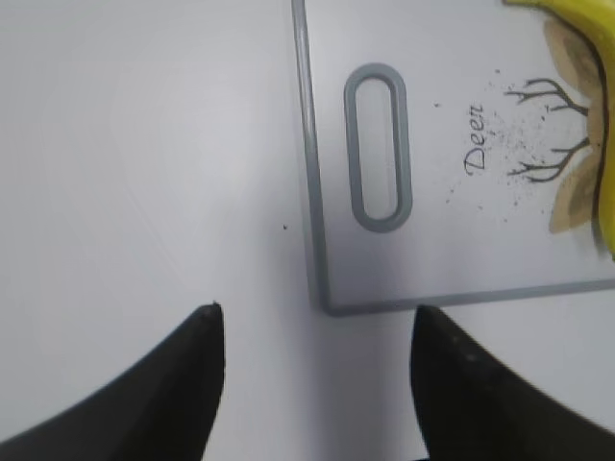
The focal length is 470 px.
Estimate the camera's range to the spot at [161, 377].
Roughly 0.083 m
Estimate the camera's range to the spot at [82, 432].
Roughly 0.066 m
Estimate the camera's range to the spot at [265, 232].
Roughly 0.319 m
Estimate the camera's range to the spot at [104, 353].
Roughly 0.326 m
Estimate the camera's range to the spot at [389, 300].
Roughly 0.323 m
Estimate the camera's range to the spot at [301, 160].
Roughly 0.314 m
